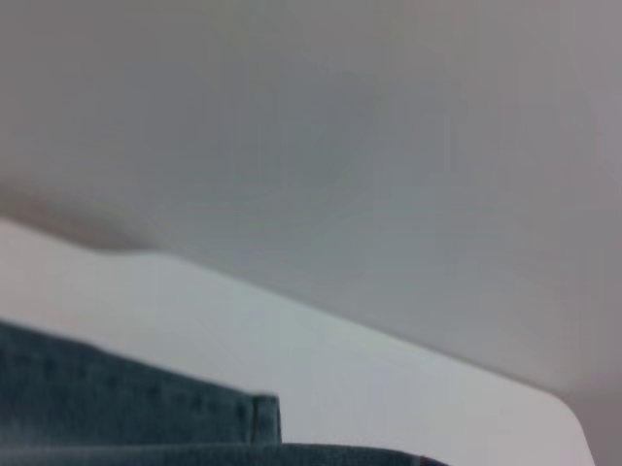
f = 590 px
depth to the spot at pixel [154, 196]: 16.6 in
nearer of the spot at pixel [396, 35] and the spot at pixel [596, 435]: The spot at pixel [396, 35]
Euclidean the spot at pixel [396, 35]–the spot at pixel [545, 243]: 7.3 in
